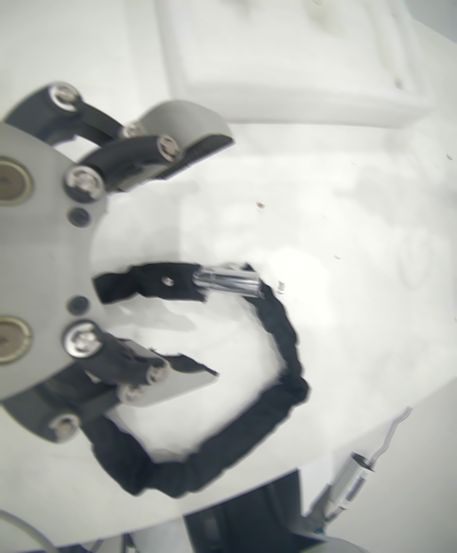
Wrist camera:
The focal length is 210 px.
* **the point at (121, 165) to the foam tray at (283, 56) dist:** 20.0 centimeters.
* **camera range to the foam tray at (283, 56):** 17.0 centimeters.
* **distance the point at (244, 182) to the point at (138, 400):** 18.4 centimeters.
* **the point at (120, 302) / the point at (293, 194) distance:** 19.2 centimeters.
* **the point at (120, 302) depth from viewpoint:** 16.3 centimeters.
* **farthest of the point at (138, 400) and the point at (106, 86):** The point at (106, 86).
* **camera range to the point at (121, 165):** 7.0 centimeters.
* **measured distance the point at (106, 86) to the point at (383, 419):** 47.8 centimeters.
